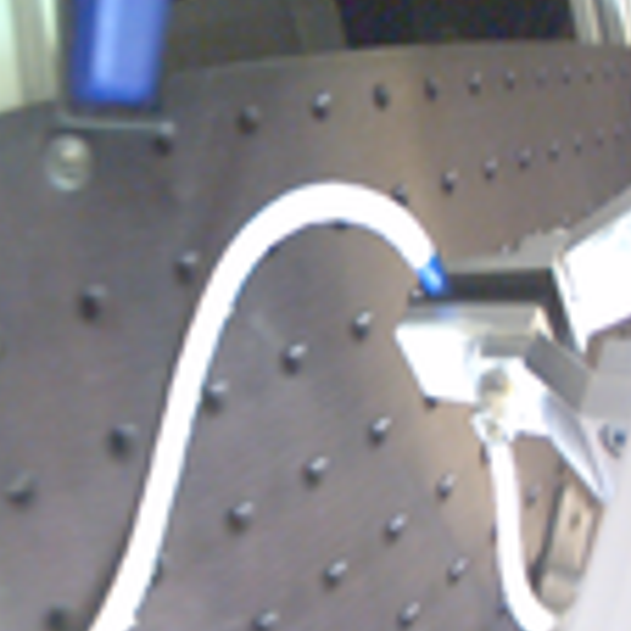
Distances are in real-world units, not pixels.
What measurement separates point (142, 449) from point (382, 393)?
0.077 m

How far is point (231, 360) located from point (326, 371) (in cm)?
3.1

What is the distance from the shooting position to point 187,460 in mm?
141

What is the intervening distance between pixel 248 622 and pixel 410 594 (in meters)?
0.062

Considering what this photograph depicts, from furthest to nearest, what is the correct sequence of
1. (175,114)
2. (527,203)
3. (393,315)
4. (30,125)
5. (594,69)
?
(594,69), (527,203), (393,315), (175,114), (30,125)

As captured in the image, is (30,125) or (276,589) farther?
(276,589)

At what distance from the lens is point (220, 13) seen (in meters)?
0.349

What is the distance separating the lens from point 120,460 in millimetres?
130

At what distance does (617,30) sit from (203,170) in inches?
12.39

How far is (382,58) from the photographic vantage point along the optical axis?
183 millimetres

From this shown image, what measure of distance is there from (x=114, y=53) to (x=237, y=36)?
0.813 feet

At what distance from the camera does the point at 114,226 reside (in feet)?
0.431

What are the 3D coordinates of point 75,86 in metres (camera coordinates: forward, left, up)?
(0.121, 0.054, 0.039)

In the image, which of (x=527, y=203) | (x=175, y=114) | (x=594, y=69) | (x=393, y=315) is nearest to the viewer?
(x=175, y=114)

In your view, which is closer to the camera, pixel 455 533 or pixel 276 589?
pixel 276 589

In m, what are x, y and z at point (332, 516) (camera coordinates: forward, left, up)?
(0.167, -0.005, -0.044)

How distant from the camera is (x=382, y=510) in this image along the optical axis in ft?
0.586

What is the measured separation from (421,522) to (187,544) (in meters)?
0.084

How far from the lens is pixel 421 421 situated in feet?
0.622

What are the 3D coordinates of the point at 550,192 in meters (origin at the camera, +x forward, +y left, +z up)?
(0.242, -0.103, 0.040)

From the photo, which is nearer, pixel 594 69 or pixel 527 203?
pixel 527 203

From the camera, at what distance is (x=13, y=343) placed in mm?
117

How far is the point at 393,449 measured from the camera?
7.15 inches
